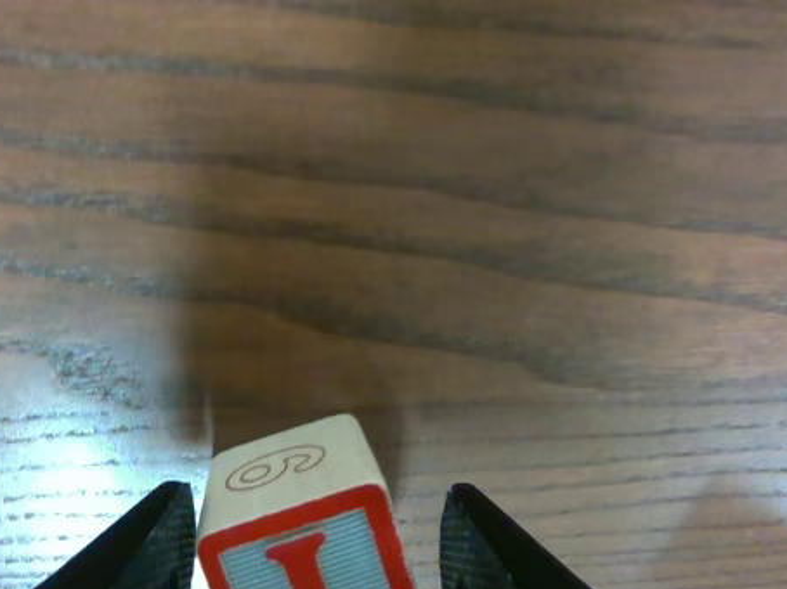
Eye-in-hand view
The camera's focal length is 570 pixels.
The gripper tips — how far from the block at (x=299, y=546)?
0.5in.
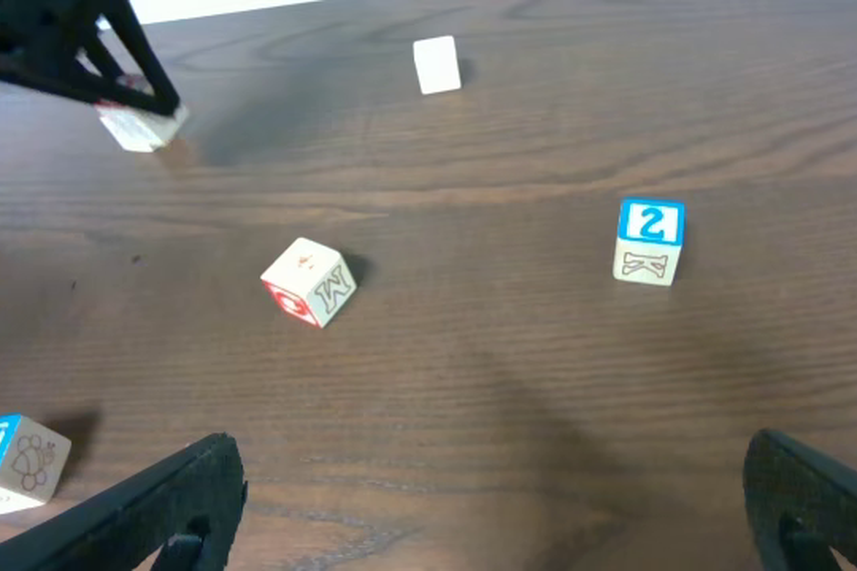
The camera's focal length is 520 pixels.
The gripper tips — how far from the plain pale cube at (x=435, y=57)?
14.1in.
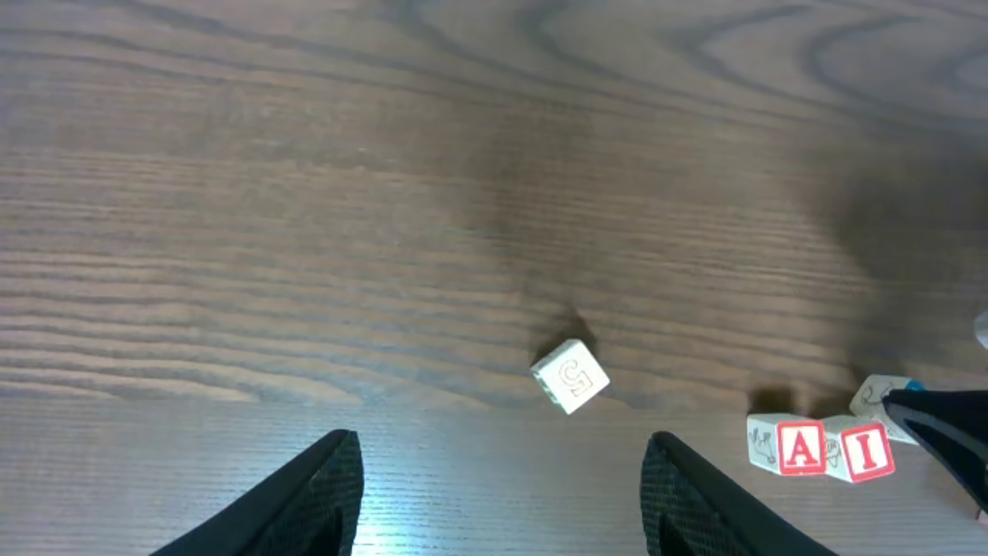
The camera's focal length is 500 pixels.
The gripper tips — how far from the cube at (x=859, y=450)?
11.7in.
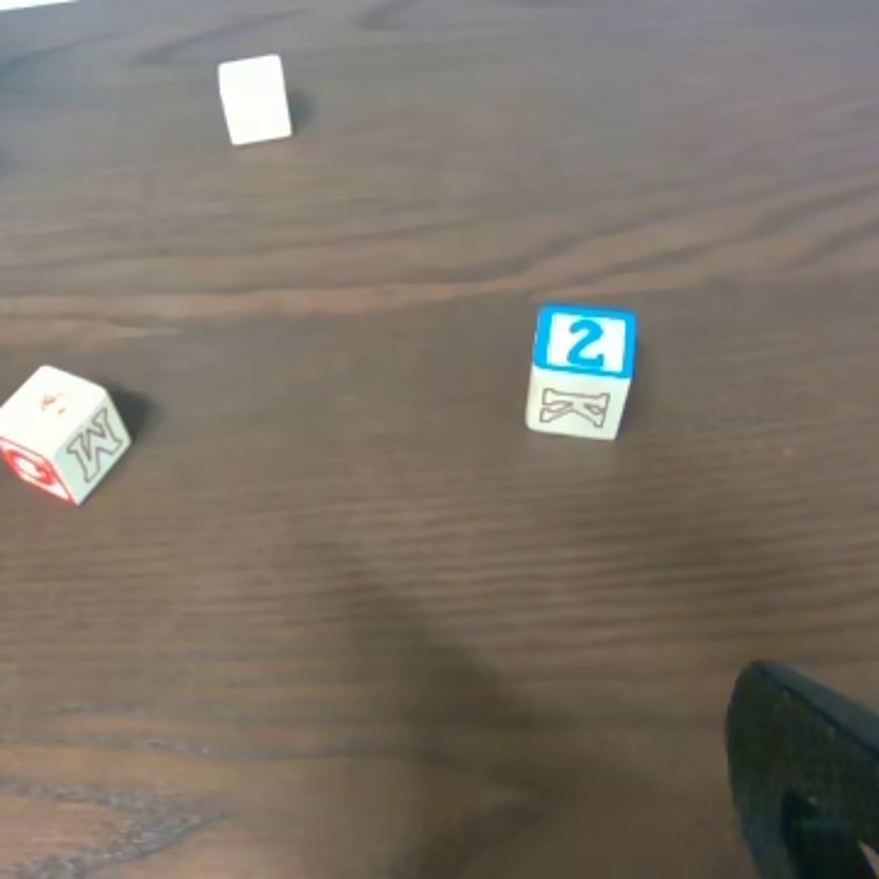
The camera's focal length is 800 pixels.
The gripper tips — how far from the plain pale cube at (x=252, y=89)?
14.1in.
